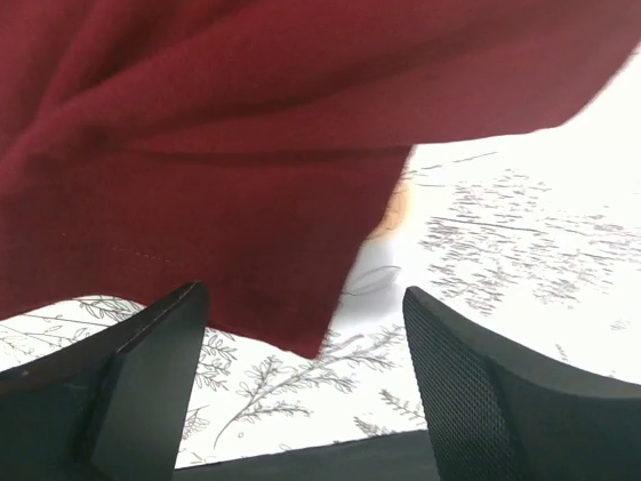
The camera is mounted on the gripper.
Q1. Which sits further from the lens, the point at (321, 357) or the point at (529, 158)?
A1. The point at (321, 357)

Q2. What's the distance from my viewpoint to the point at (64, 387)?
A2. Roughly 0.065 metres

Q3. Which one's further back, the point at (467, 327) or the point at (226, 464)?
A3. The point at (226, 464)

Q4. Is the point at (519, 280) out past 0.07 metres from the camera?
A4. Yes

